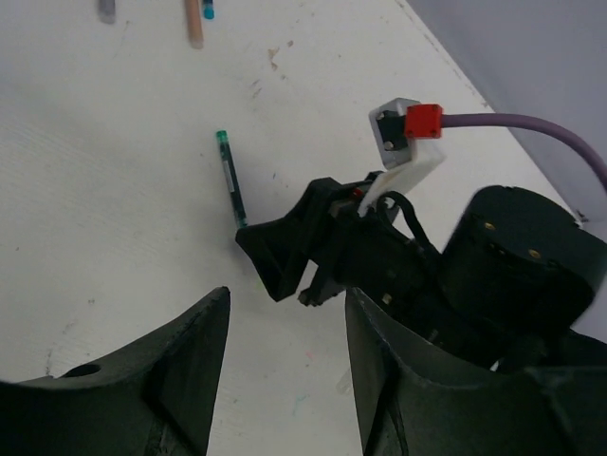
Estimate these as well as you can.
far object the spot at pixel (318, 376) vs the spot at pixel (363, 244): the spot at pixel (318, 376)
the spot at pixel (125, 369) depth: 7.1cm
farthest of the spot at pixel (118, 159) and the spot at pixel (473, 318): the spot at pixel (118, 159)
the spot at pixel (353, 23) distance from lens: 46.6cm
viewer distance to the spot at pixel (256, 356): 36.3cm
